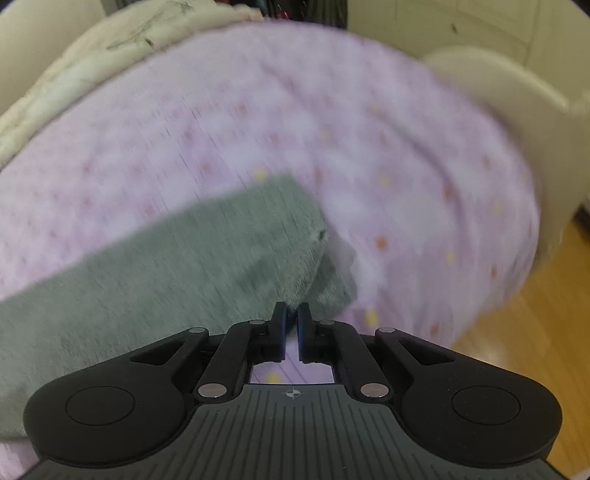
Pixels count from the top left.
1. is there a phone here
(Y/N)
N
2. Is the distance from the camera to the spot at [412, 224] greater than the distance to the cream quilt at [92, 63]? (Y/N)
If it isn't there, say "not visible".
N
